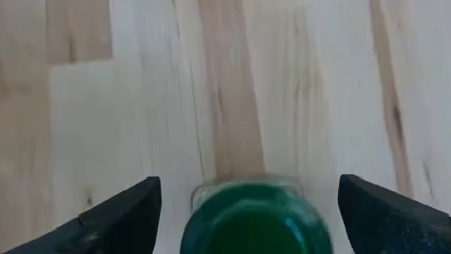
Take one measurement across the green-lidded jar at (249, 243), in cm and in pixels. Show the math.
Physical size ≈ 4.4 cm
Opposite edges: (180, 243), (332, 243)
Apparent size = 332 - 180 = 152 px
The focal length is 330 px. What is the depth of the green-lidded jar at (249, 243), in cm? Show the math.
Depth = focal length × physical size / apparent size = 330 × 4.4 / 152 = 9.6 cm
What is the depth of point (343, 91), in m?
0.207
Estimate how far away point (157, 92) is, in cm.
21.0
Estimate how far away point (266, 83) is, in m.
0.209
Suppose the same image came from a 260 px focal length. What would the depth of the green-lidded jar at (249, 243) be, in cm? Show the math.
Depth = focal length × physical size / apparent size = 260 × 4.4 / 152 = 7.5 cm
